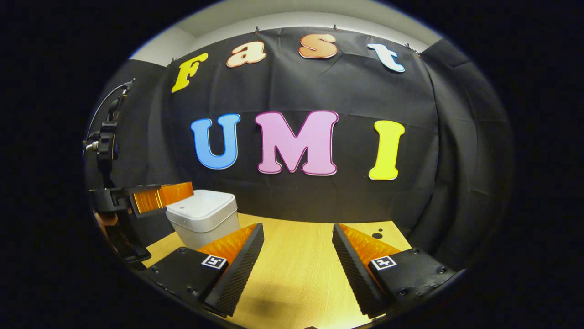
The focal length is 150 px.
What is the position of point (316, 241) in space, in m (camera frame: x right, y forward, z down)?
(0.100, 0.585, 0.377)

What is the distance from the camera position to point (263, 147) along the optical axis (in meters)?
0.625

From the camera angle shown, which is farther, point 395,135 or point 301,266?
point 395,135

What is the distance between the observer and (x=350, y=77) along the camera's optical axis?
51.5 centimetres

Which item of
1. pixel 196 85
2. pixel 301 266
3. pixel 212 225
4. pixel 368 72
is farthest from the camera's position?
pixel 196 85

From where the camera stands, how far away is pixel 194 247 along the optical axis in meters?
0.304

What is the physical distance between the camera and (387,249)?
0.079 metres

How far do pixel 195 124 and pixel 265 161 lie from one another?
478 millimetres

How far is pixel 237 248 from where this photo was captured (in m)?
0.092

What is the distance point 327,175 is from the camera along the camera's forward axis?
620 mm

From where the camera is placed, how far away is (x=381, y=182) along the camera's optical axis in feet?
1.965

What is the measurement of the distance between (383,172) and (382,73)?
0.584 meters

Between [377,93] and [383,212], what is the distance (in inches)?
27.09

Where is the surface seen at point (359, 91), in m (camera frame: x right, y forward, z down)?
(0.295, 0.523, -0.396)

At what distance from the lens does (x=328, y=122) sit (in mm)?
564

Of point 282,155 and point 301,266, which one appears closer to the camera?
point 301,266

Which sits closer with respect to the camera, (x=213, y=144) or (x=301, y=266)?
(x=301, y=266)

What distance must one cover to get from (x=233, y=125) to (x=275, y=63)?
42.2 centimetres

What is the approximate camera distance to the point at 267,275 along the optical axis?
0.369 meters

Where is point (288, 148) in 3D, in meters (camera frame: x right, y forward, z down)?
(-0.027, 0.609, -0.096)

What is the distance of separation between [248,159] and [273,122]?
220 millimetres

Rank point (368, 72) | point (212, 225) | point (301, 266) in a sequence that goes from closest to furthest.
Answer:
point (212, 225) → point (301, 266) → point (368, 72)

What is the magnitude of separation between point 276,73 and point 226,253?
29.78 inches
